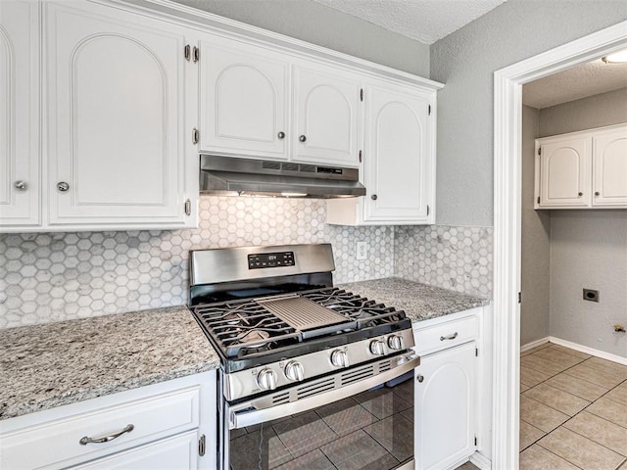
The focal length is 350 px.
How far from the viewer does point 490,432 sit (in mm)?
1856

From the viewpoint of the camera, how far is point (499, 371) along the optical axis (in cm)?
183

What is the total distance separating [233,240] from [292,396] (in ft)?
3.00

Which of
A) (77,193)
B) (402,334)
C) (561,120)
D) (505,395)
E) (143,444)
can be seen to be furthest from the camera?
(561,120)

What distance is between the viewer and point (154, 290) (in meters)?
1.64

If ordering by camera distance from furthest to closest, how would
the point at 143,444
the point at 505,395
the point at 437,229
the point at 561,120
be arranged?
the point at 561,120, the point at 437,229, the point at 505,395, the point at 143,444

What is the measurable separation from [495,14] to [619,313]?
305 cm

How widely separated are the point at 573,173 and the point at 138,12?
3783 mm

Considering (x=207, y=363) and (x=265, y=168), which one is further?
(x=265, y=168)

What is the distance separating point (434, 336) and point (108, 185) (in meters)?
1.55

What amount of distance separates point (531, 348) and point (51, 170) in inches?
168

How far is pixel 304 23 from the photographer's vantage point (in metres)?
1.90

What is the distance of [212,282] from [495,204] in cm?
152

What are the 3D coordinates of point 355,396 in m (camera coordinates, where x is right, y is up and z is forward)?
(0.16, -0.61, 1.32)

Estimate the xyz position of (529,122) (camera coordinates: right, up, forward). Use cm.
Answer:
(227, 118, 366)

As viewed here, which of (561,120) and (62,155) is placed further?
(561,120)

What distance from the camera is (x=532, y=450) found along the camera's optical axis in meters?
2.07

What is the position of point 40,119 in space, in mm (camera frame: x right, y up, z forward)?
(-908, 383, 1157)

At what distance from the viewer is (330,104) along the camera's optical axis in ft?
5.74

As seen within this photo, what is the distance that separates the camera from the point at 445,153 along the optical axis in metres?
2.13

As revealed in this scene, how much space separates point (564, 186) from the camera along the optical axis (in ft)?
11.2

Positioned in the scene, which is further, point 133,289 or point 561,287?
point 561,287

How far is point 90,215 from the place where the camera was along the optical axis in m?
1.25
